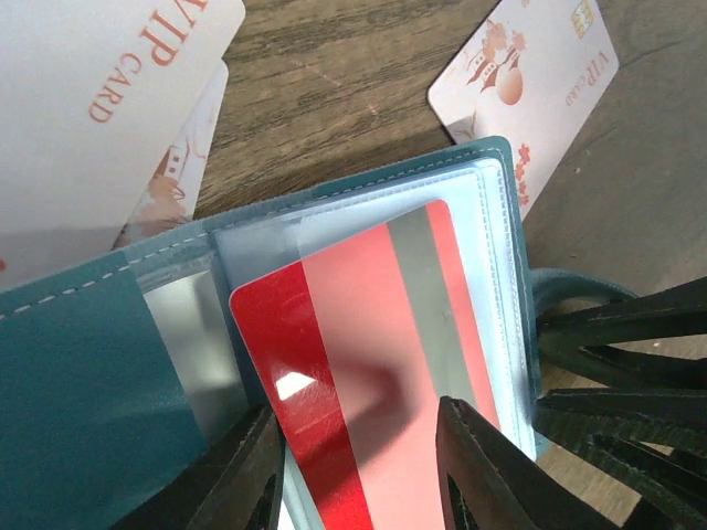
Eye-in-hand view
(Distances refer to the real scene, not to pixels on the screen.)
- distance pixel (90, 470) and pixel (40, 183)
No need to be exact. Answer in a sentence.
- Measured point to point, pixel (90, 470) and pixel (40, 183) are 49 mm apart.
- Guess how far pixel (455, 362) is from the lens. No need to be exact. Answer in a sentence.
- From the viewpoint of this photo, pixel (455, 362) is 108 mm away.
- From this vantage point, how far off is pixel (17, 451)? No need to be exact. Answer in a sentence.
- Measured from the camera, pixel (17, 451) is 66 mm away.
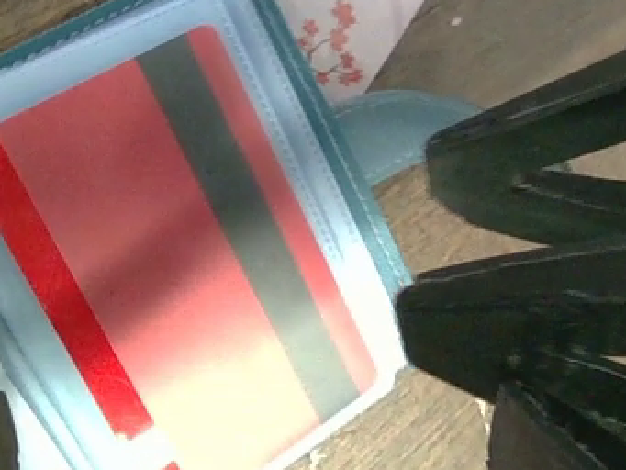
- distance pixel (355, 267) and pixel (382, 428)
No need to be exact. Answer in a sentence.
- Measured point to point, pixel (355, 267) and pixel (382, 428) are 46 mm apart.
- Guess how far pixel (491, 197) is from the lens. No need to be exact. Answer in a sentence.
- From the viewpoint of this photo, pixel (491, 197) is 122 mm away.
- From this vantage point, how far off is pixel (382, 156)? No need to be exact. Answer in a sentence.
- Measured from the camera, pixel (382, 156) is 167 mm away.
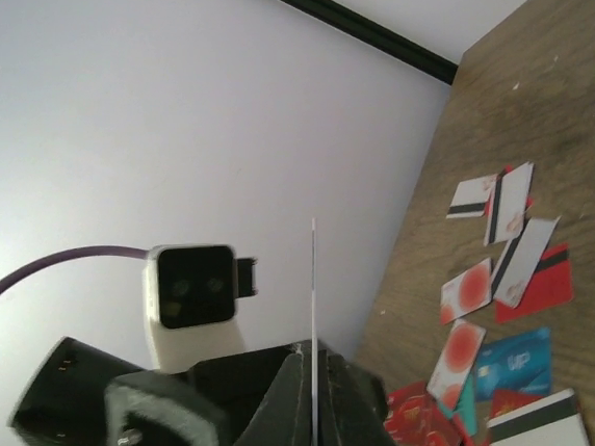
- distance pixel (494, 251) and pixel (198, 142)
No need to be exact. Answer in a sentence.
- Measured point to point, pixel (494, 251) and pixel (198, 142) are 514 mm apart.
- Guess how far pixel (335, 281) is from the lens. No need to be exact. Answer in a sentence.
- From the viewpoint of this photo, pixel (335, 281) is 745 mm away.
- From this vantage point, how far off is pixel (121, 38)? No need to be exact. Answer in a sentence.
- Measured from the camera, pixel (121, 38) is 702 mm away.
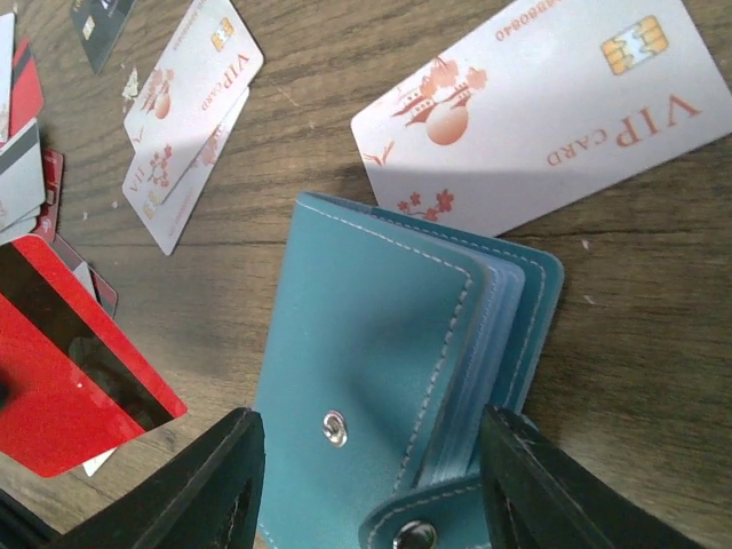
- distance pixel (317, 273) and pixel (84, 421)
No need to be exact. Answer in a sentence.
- Measured point to point, pixel (317, 273) and pixel (84, 421) are 98 mm apart.
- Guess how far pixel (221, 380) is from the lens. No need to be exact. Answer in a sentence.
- From the viewpoint of this photo, pixel (221, 380) is 186 mm away.
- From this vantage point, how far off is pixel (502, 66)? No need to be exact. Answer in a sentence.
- Measured from the camera, pixel (502, 66) is 117 mm away.
